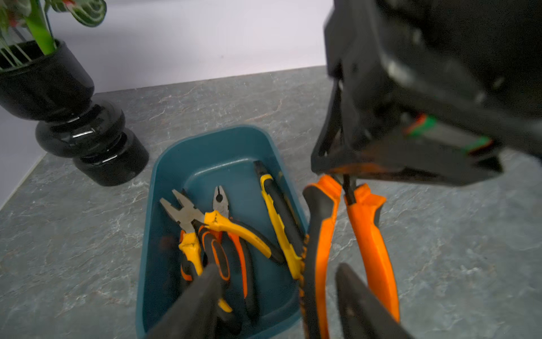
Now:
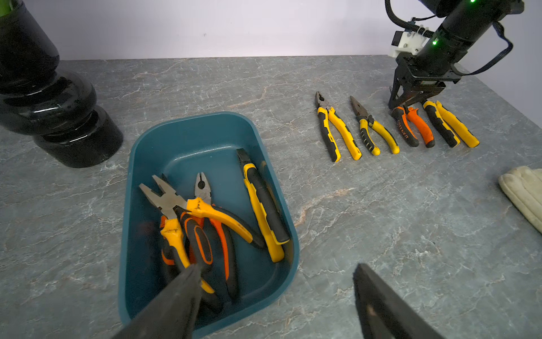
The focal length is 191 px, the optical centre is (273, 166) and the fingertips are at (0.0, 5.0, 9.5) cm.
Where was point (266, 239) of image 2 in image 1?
[285, 253]
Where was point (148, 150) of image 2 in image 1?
[169, 167]
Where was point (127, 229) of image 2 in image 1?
[147, 243]
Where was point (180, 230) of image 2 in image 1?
[198, 244]
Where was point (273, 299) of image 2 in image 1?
[294, 321]
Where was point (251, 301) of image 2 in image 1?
[271, 322]
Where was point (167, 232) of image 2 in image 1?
[185, 246]
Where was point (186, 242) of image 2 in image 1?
[204, 257]
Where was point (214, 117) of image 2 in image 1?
[231, 131]
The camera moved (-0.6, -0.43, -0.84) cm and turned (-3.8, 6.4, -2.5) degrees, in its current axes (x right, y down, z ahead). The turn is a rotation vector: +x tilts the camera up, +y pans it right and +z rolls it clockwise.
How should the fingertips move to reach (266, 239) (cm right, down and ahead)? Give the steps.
Match in image 1: (285, 253)
Lens distortion: small
Corrected for the turn = (285, 253) rotated by (3.8, -6.4, 2.5) degrees = (260, 238)
Shift in x = 260 − 266 = -6 px, too small to triangulate
Depth by eye ≈ 23.5 cm
Right of the camera ≈ -0.8 cm
Down from the camera ≈ 8.3 cm
From the fingertips = (right, down, depth) − fingertips = (-0.8, 8.3, 23.5) − (0.0, 5.0, 9.5) = (-0.8, 3.3, 14.0) cm
Would the fingertips close on that exact spot? no
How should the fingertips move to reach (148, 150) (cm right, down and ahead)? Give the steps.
Match in image 1: (169, 167)
Lens distortion: small
Corrected for the turn = (169, 167) rotated by (3.8, -6.4, 2.5) degrees = (139, 149)
Shift in x = 139 − 148 = -9 px, too small to triangulate
Depth by eye ≈ 26.6 cm
Right of the camera ≈ -17.5 cm
Down from the camera ≈ -2.1 cm
From the fingertips = (right, down, depth) − fingertips = (-17.5, -2.1, 26.6) − (0.0, 5.0, 9.5) = (-17.5, -7.1, 17.1) cm
Would the fingertips close on that exact spot? no
